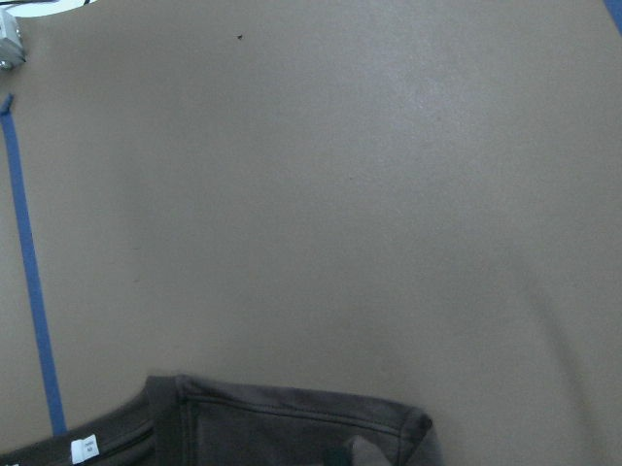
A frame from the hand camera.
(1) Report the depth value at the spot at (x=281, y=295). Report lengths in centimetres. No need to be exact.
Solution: 27 centimetres
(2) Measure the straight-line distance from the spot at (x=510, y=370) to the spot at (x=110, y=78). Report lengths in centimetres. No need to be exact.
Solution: 32 centimetres
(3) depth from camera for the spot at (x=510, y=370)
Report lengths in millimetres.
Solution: 237 millimetres
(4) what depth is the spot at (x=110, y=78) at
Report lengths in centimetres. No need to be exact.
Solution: 32 centimetres
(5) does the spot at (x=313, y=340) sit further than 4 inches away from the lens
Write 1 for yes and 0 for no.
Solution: 1
